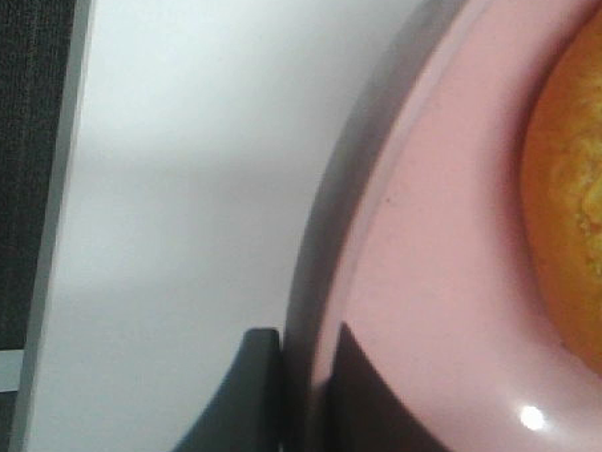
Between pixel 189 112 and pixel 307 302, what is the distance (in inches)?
3.95

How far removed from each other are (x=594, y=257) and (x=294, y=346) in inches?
2.30

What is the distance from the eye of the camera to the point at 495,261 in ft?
0.446

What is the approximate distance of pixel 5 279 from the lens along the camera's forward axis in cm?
85.4

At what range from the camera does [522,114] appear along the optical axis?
0.427ft

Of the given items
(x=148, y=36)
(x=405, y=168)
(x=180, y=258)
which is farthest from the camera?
(x=180, y=258)

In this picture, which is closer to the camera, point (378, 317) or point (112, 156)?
point (378, 317)

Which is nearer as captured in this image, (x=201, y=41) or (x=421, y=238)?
(x=421, y=238)

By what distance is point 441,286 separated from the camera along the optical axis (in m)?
0.130

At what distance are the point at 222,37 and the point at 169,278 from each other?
71 mm

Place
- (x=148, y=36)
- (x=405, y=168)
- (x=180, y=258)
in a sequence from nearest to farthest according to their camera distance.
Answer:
(x=405, y=168)
(x=148, y=36)
(x=180, y=258)

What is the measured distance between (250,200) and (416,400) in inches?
3.55

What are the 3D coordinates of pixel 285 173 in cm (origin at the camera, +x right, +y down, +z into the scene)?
(-0.5, -1.6, 20.5)

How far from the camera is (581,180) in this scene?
0.120 meters

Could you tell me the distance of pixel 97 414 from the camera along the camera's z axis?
0.645ft

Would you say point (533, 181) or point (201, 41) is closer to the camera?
point (533, 181)

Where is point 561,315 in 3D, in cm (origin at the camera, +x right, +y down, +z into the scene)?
(5.1, 1.8, 13.4)

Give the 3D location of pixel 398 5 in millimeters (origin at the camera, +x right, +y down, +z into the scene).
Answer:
(31, -69, 209)

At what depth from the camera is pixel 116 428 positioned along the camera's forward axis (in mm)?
201

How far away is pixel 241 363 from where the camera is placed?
0.100 metres

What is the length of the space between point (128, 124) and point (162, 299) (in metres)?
0.054

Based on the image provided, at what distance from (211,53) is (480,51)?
0.087m

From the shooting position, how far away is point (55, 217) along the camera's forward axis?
176mm
